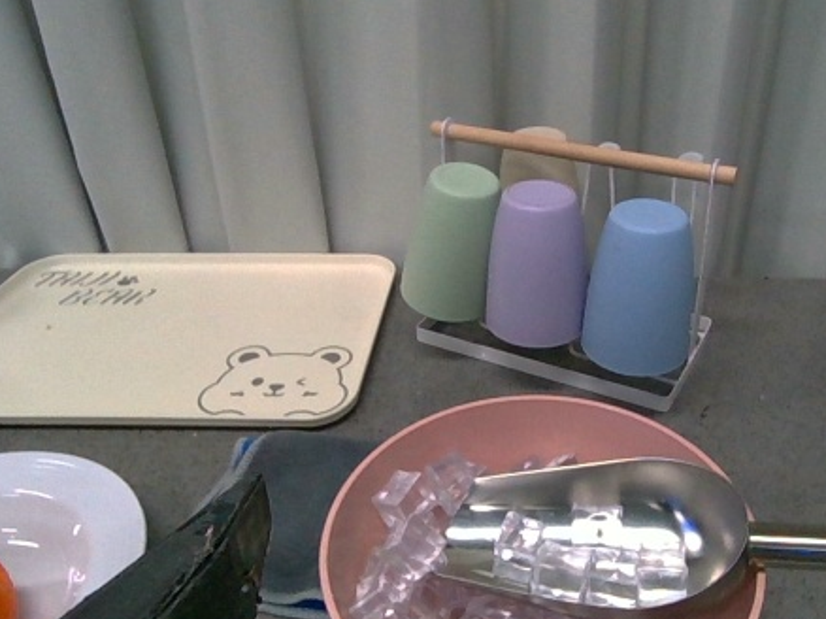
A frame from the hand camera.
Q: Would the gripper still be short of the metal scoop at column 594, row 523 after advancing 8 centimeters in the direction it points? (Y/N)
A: Y
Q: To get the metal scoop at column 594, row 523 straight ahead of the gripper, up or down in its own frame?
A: You'd move down.
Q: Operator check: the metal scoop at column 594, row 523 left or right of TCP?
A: Right, I think.
